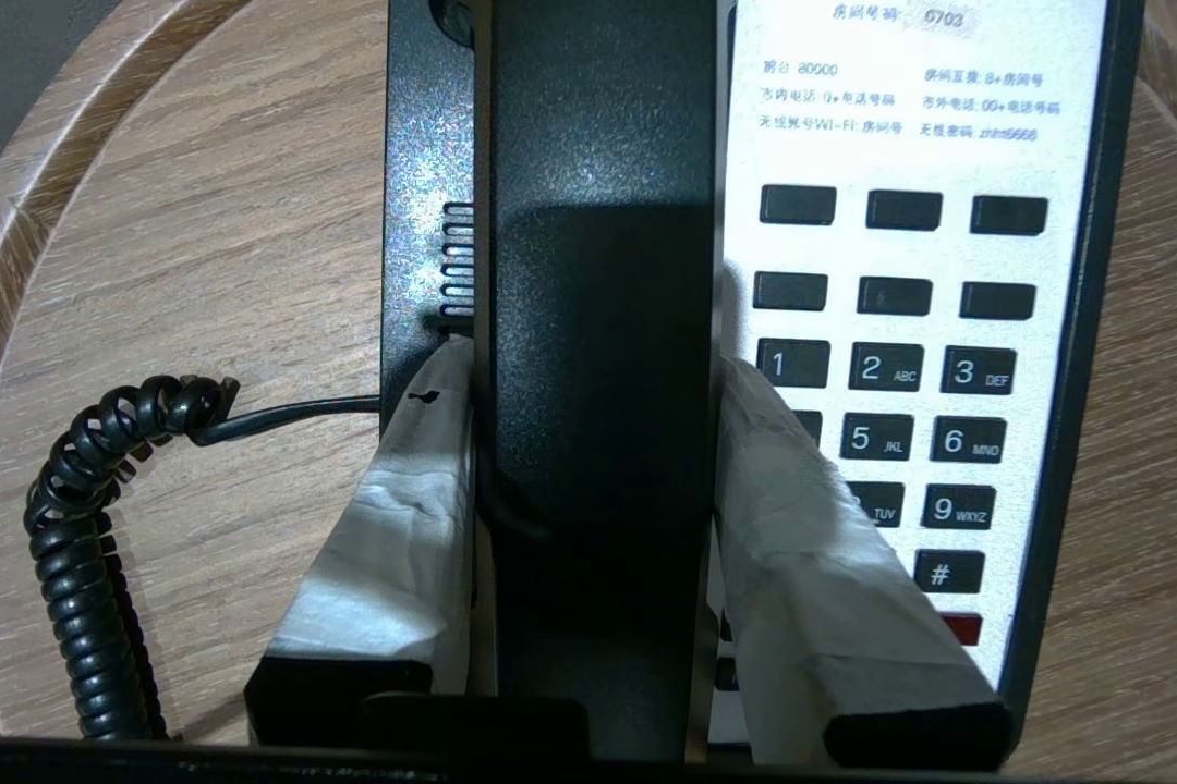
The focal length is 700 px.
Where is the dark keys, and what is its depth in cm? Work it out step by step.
Pixel: (897, 371)
Opposite edges: (851, 365), (920, 368)
Span in pixels = √((920 - 851)² + (368 - 365)²) = 69 px
Actual span ≈ 1.5 cm
Distance from the camera = focal length · actual span / span in pixels = 700 · 1.5 / 69 = 15.2 cm
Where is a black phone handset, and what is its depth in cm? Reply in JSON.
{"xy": [603, 273], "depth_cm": 11.8}
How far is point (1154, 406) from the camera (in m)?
0.194
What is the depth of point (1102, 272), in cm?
14.5
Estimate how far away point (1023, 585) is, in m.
0.155
